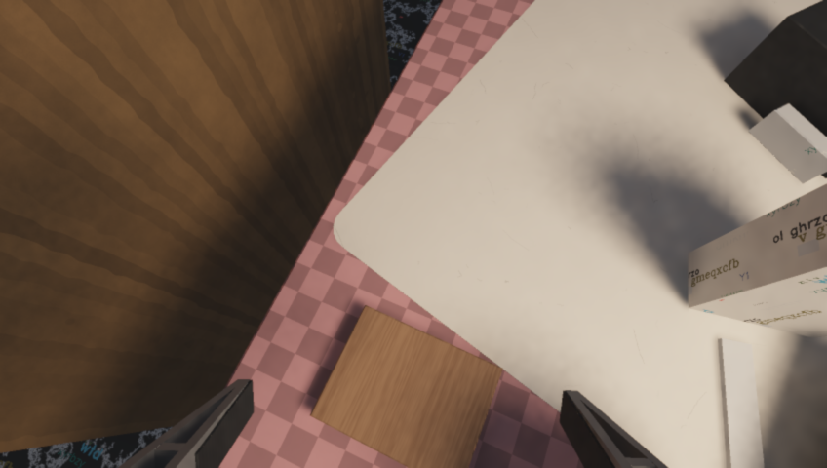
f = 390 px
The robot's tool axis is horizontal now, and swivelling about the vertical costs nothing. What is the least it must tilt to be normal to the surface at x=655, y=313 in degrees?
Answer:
90
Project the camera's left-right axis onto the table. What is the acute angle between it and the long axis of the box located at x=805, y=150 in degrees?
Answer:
62
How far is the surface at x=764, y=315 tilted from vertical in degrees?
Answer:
0
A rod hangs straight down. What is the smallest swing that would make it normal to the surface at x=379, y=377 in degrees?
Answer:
0
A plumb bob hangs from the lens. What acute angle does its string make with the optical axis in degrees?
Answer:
22
